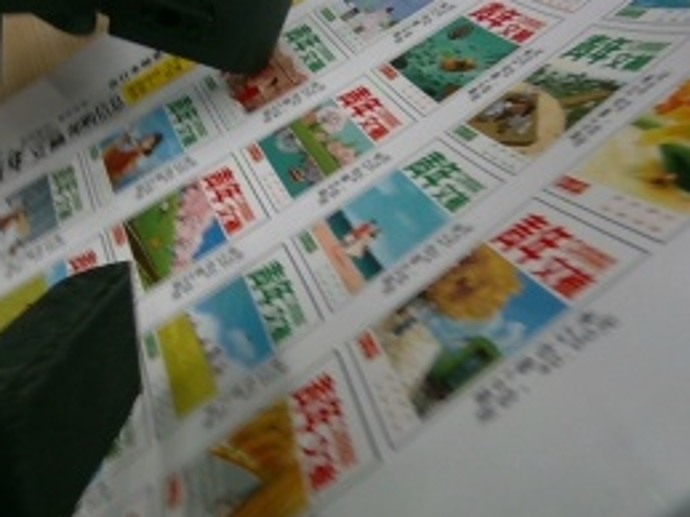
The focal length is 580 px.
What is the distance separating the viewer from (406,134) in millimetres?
126

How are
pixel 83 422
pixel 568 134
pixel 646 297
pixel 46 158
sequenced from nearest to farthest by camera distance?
pixel 83 422
pixel 646 297
pixel 568 134
pixel 46 158

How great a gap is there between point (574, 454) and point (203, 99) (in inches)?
4.78

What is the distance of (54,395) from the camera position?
63mm

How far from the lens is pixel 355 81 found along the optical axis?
13.9 cm

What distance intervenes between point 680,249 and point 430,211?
42 mm

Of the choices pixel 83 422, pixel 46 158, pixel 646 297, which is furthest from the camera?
pixel 46 158

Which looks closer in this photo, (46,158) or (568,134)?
(568,134)

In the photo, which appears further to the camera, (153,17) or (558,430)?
(153,17)

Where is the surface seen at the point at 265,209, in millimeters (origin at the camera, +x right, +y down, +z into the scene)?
(-18, -11, 126)

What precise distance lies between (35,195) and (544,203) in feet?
0.431

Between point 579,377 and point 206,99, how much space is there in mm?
113

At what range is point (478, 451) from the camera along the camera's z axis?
0.088 m

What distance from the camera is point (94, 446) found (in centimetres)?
7.2

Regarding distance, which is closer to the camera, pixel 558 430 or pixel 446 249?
pixel 558 430

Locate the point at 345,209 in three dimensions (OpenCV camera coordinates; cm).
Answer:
(0.0, -1.0, 12.0)

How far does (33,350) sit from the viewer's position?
6.4 centimetres

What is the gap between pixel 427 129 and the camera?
0.125 metres

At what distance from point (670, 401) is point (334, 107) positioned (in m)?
0.090

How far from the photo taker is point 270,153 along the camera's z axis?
0.444 feet

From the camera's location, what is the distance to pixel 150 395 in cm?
11.0

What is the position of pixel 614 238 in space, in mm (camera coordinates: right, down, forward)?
(46, -3, 102)

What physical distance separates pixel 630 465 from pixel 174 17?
0.128m
